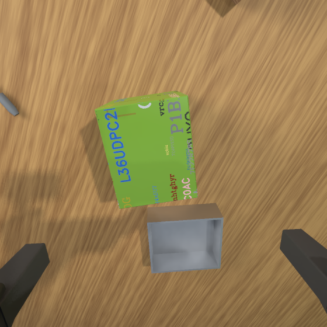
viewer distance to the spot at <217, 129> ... 29.1 centimeters
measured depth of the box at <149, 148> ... 19.4 centimeters
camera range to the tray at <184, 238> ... 34.9 centimeters
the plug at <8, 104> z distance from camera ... 25.9 centimeters
